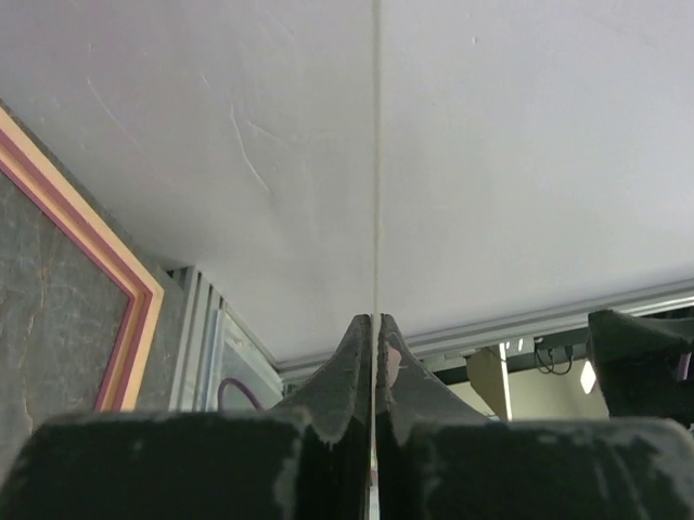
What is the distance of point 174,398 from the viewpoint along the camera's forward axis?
49.5 centimetres

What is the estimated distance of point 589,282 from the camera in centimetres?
69.2

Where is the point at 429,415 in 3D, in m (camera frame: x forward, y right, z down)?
(0.071, 0.013, 0.024)

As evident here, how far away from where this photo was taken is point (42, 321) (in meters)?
0.357

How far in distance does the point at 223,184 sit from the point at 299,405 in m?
0.452

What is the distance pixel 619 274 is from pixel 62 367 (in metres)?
0.705

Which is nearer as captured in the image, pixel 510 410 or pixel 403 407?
pixel 403 407

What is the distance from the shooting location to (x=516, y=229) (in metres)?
0.586

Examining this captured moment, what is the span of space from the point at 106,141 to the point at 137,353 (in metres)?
0.200

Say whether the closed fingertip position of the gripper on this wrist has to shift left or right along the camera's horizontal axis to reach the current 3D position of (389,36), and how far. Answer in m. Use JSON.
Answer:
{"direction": "right", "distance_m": 0.028}

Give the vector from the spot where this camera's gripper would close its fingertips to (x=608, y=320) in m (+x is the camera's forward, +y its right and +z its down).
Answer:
(0.139, 0.159, 0.019)

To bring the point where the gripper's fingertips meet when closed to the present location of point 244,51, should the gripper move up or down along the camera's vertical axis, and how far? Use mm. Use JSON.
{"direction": "up", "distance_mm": 192}

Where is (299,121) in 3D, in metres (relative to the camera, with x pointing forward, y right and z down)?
(0.448, -0.044, -0.131)

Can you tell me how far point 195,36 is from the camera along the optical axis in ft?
1.253

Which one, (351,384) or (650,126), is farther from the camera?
(650,126)

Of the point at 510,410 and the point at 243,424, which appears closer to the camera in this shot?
the point at 243,424

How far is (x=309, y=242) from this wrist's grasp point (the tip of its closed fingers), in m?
0.436

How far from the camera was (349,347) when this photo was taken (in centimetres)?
10.9

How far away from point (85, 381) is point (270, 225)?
0.248 metres

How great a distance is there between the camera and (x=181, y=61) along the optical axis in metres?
0.397

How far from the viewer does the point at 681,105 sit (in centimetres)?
45.8

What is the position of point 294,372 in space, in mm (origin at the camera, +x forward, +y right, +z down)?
(799, -87, 190)

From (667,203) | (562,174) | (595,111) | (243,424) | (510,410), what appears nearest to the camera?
(243,424)

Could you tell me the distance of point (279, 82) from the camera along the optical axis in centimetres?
41.7

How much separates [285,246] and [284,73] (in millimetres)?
226

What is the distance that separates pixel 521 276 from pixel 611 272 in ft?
0.473

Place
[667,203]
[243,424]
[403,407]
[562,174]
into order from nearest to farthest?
1. [243,424]
2. [403,407]
3. [562,174]
4. [667,203]
